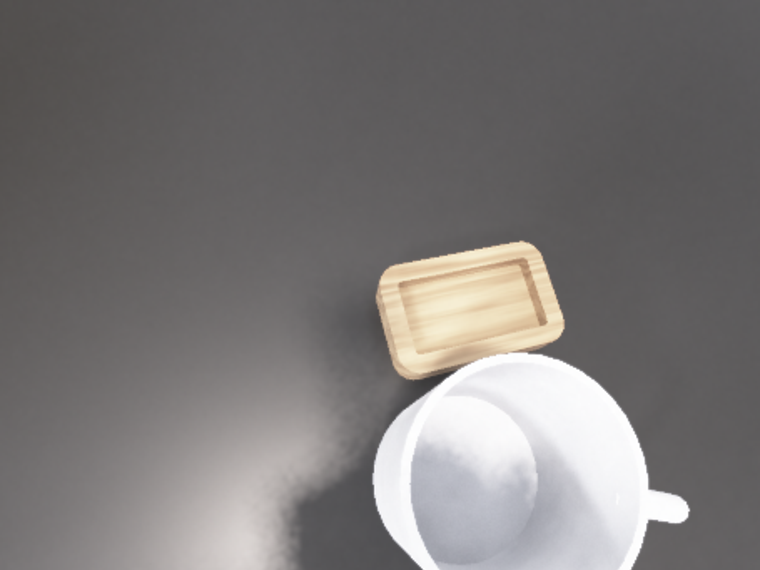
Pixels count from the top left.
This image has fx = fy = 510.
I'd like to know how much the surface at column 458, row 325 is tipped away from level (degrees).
roughly 0°
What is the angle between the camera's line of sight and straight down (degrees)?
roughly 21°
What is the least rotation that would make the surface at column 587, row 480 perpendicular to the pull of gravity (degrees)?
roughly 90°
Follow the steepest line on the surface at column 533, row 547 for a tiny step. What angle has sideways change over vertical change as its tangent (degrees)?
roughly 0°
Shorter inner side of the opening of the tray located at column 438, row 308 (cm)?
roughly 3.8cm
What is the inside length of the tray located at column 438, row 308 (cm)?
roughly 7.1cm
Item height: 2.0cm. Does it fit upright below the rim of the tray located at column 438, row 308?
no
